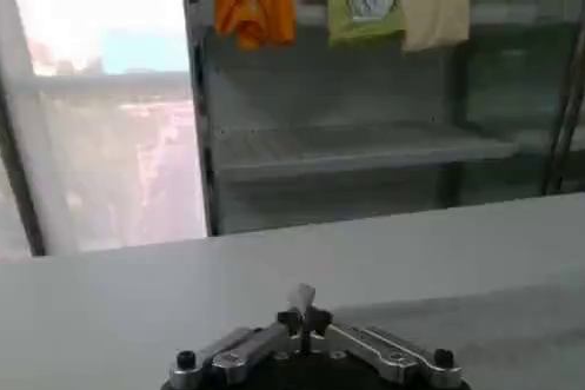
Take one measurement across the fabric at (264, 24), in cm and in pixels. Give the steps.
Actual size ~ 18.0 cm
Opposite edges: (215, 24), (294, 24)
Size in pixels = 294 - 215 = 79 px
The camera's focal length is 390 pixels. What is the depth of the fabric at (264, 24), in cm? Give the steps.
Distance from the camera = focal length * actual size / size in pixels = 390 * 18.0 / 79 = 88.9 cm
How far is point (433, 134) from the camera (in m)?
1.270
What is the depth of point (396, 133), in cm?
126.8
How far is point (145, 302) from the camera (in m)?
0.345
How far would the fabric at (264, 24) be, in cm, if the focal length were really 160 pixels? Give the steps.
Distance from the camera = focal length * actual size / size in pixels = 160 * 18.0 / 79 = 36.5 cm
